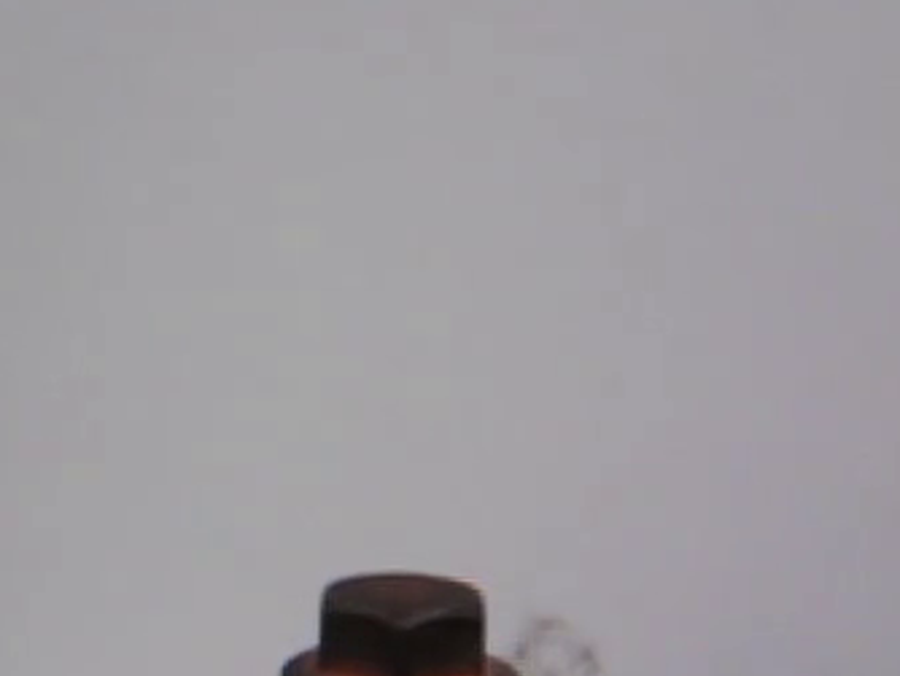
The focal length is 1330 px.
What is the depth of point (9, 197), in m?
0.767
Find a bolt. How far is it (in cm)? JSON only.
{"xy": [400, 647], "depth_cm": 10.5}
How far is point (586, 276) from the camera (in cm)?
65.9
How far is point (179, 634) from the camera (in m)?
0.764
